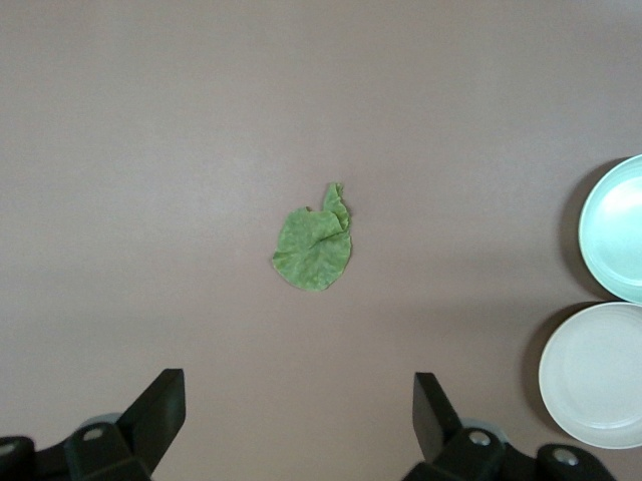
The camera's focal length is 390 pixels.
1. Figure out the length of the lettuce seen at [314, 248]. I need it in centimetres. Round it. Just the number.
15
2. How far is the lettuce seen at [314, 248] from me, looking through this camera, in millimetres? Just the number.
538
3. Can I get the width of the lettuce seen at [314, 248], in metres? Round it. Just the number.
0.10
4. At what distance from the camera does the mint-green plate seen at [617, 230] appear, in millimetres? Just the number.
510
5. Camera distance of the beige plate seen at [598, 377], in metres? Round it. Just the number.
0.52
